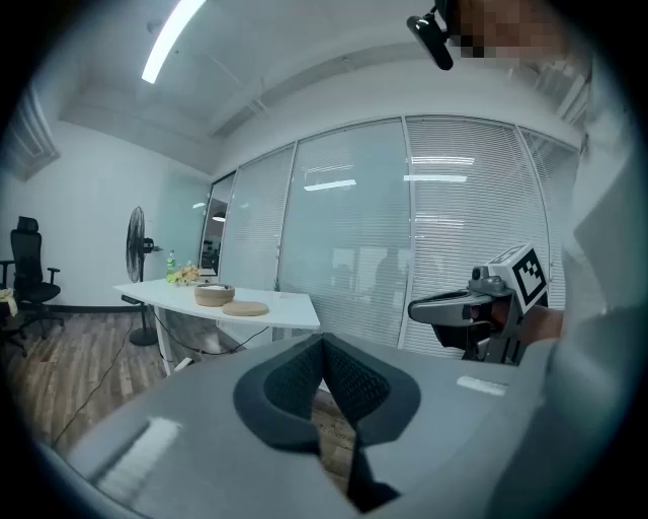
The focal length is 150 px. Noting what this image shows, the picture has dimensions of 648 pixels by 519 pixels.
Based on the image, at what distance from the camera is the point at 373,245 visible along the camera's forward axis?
1.028 metres

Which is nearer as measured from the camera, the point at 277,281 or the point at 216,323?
the point at 277,281

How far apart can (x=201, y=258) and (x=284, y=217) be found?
6.821 feet

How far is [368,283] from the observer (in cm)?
102.5

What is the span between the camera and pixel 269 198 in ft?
5.060

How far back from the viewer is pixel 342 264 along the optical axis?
1119 mm

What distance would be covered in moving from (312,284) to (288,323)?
628 mm

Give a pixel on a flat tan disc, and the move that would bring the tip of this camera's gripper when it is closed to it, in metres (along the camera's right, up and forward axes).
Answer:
(245,308), offset (-0.367, -0.177, 0.536)

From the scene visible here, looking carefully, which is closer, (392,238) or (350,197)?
(392,238)

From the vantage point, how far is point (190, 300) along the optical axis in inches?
24.86

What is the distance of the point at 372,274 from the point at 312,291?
19.38 inches

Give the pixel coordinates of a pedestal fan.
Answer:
(137,249)

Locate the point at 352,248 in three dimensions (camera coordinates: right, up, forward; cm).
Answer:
(21.6, 7.3, 109.2)

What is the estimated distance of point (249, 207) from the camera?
169.6cm

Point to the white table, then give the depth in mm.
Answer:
[288,308], 794 mm

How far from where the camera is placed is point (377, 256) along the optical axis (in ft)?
3.315

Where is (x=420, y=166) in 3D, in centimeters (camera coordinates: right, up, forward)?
(70.7, 66.9, 89.6)

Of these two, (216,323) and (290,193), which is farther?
(216,323)

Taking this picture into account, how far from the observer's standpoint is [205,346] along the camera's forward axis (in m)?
1.335

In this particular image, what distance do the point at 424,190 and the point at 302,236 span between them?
1.010m

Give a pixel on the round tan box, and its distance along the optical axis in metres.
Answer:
(215, 295), 0.635 metres
